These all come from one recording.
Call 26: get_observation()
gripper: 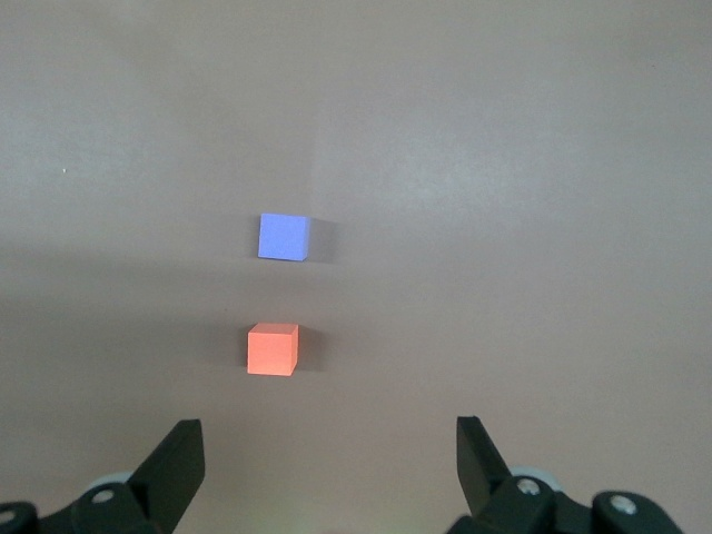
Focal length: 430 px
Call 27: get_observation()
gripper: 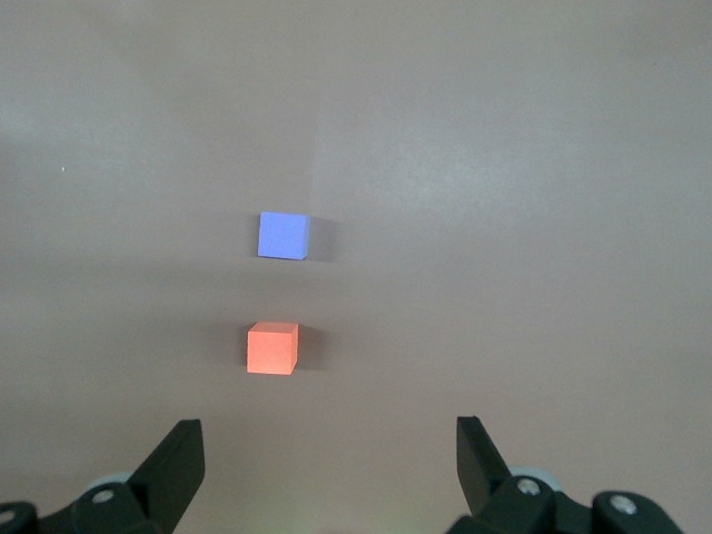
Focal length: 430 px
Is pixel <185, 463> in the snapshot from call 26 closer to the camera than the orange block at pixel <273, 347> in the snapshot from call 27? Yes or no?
Yes.
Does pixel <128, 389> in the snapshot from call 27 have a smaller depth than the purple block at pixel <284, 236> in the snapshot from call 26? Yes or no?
No.
